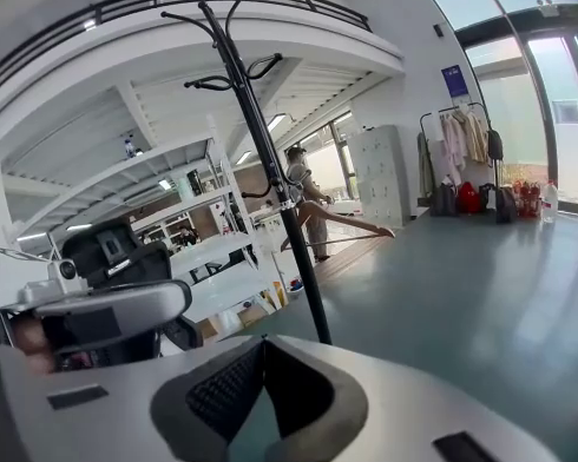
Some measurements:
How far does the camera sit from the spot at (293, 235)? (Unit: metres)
I'd say 0.550 metres.

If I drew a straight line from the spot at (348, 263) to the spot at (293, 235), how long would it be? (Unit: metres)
My estimate is 1.812 metres.

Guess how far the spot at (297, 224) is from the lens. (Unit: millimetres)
The depth is 548 millimetres.

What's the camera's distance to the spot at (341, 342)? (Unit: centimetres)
I'd estimate 105.7 centimetres.

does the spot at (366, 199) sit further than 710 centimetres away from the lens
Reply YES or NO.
NO.

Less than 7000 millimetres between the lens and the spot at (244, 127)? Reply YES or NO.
YES.

